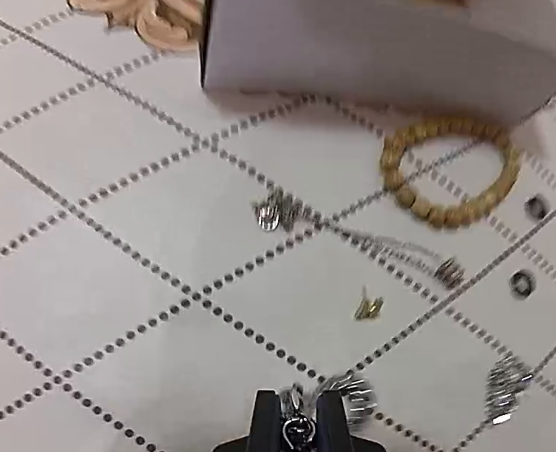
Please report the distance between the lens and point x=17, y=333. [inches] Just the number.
6.0
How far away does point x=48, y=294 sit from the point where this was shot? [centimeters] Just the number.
16.0
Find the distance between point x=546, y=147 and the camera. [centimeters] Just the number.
24.7
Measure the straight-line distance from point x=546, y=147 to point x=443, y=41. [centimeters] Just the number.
12.3
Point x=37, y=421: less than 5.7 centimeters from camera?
No
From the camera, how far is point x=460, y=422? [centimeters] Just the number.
17.4
